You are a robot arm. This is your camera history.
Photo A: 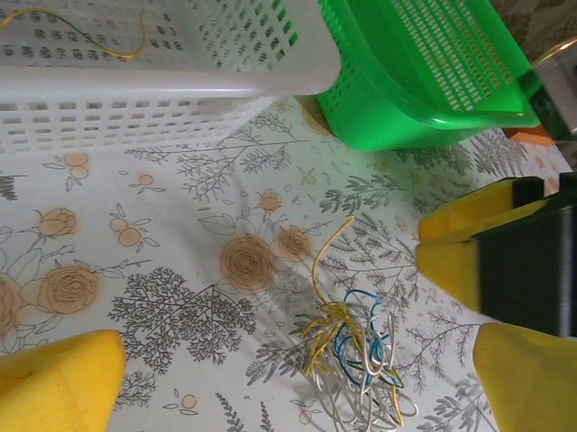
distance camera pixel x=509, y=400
Its depth is about 8.0cm.
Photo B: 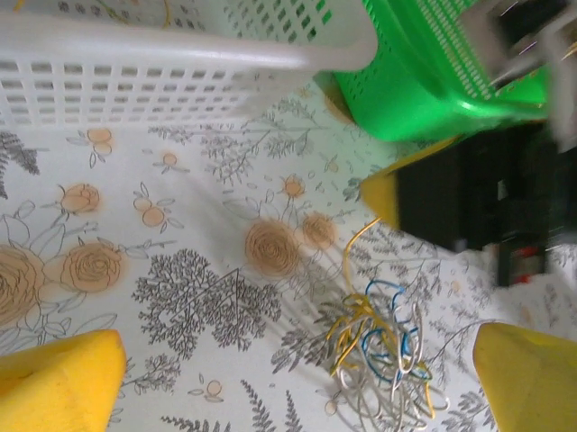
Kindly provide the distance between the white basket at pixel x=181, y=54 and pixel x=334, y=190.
Around 17.5cm.
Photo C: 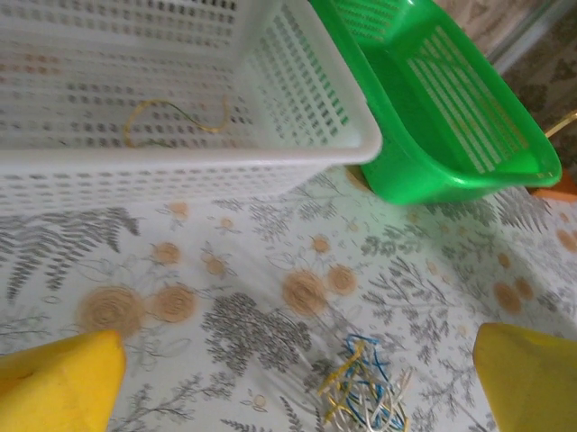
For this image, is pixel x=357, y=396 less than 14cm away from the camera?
No
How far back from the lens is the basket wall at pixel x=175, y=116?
I'd say 33.7cm.
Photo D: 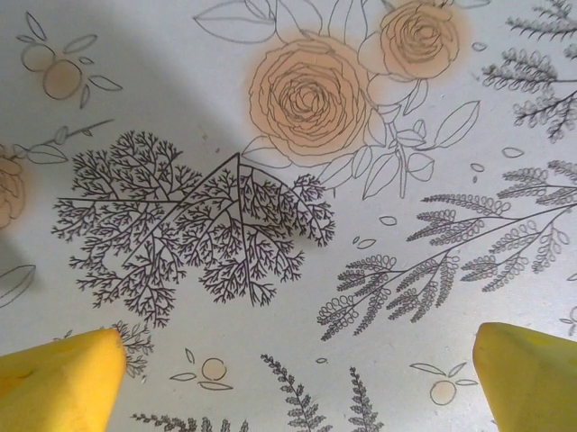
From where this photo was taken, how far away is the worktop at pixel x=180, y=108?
Roughly 11.0cm.
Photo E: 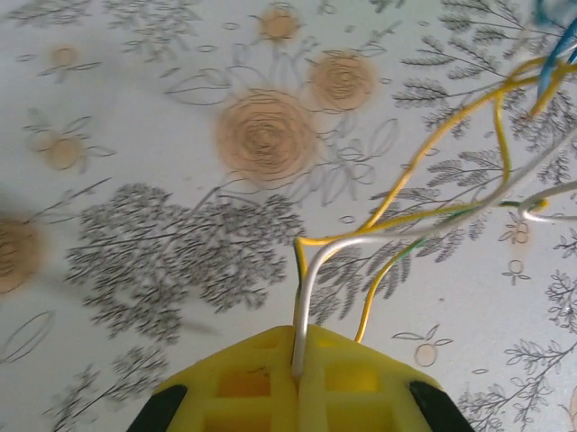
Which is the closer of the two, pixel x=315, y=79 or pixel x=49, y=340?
Pixel x=49, y=340 is nearer the lens.
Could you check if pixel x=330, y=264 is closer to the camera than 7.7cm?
No
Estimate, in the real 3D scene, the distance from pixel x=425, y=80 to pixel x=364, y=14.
It comes to 4.2cm.
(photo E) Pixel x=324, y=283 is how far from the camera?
Pixel x=324, y=283 sits about 13.1cm away.
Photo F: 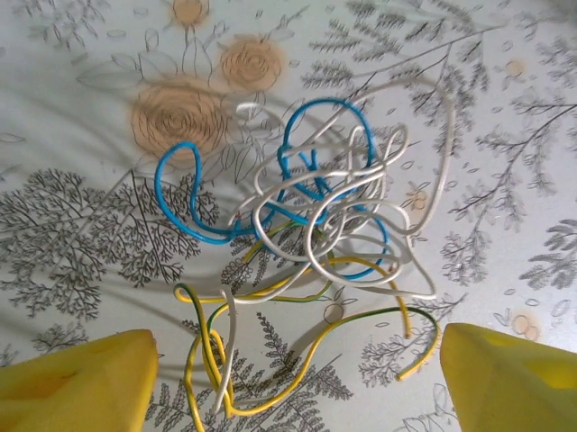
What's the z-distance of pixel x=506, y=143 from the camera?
17.4cm.
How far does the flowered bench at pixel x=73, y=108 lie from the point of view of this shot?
14.2cm from the camera.
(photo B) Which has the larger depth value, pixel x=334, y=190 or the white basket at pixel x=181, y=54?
That's pixel x=334, y=190.
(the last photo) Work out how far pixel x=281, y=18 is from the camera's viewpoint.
About 16.6cm.
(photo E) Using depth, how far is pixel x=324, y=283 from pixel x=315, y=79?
Looks like 8.6cm.
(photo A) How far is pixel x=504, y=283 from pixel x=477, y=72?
Close to 35.8cm.
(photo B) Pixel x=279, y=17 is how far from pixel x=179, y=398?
approx 24.5cm
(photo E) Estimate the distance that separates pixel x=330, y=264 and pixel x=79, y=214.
It comes to 9.5cm.
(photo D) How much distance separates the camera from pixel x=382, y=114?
Maybe 11.3cm.
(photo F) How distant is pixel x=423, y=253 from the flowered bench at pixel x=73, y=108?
Close to 16.0cm.
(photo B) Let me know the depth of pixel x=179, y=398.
The depth is 17.6cm.
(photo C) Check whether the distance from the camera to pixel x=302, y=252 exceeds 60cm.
No
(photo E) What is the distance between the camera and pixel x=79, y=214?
Roughly 12.9cm from the viewpoint.
